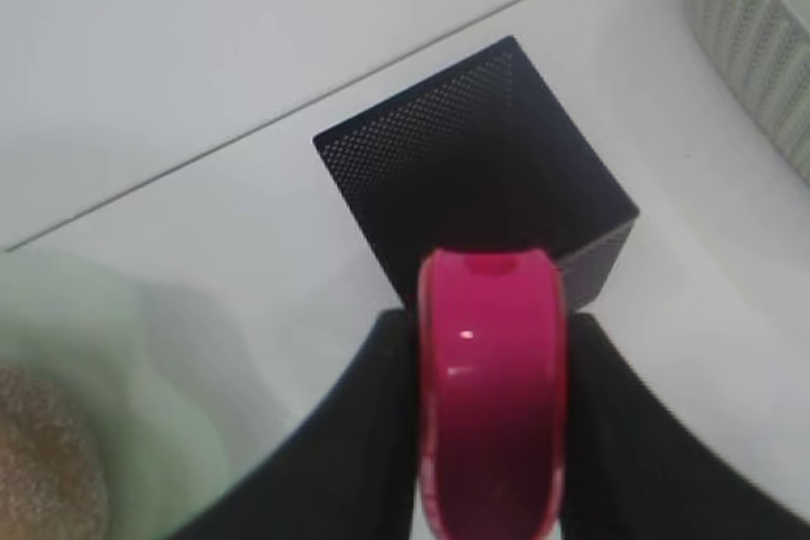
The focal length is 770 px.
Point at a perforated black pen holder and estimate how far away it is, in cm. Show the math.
Position in the image: (483, 164)
Edge pixels: (378, 261), (587, 144)
Apparent size = √((587 − 378)² + (261 − 144)²) = 240 px
Actual size ≈ 6.9 cm
Distance from the camera = focal length × actual size / apparent size = 770 × 6.9 / 240 = 22.1 cm
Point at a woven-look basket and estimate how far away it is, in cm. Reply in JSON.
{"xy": [785, 53], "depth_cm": 27.5}
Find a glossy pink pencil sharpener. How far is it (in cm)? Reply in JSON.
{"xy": [492, 420], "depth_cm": 9.8}
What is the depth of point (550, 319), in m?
0.10
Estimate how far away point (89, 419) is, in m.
0.29
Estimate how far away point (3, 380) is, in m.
0.27
